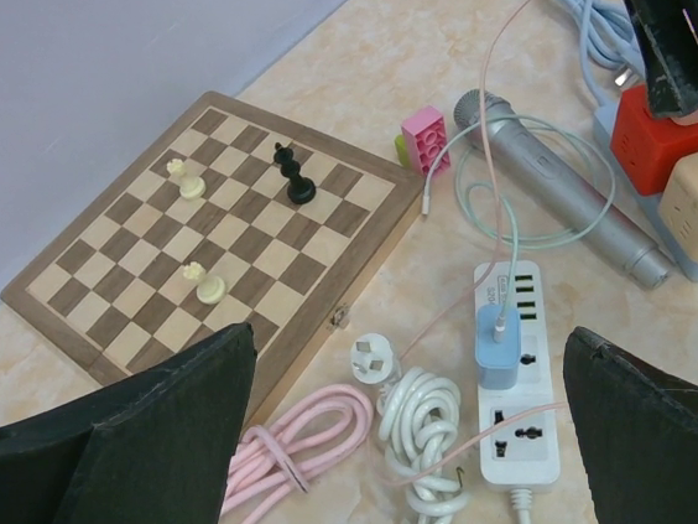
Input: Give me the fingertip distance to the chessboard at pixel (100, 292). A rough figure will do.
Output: 16 inches
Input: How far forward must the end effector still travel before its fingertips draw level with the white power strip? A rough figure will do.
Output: 2 inches
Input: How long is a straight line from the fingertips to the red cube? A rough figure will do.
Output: 12 inches
